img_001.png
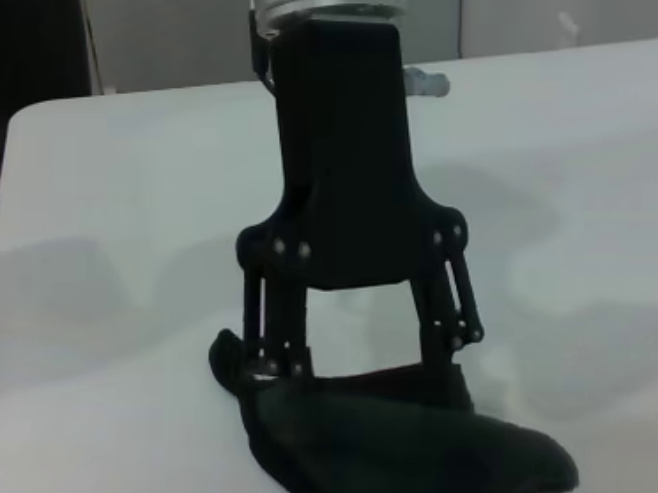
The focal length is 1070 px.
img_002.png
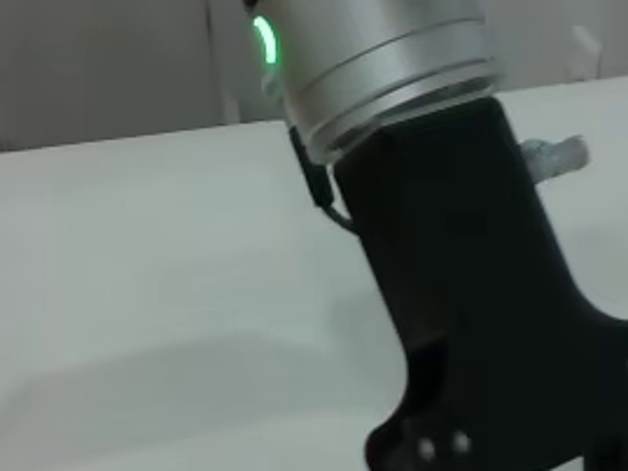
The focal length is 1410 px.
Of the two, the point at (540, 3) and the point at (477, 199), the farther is the point at (540, 3).
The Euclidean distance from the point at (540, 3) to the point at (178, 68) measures 18 inches.
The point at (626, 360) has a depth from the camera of 13 inches.
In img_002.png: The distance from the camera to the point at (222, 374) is 21 inches.
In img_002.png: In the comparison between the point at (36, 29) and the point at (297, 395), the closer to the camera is the point at (297, 395).
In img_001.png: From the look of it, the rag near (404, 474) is 15 inches from the camera.
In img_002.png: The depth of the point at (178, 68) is 70 inches.
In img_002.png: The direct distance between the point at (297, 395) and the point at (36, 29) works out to 51 inches.
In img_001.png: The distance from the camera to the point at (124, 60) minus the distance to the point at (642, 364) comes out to 51 inches.
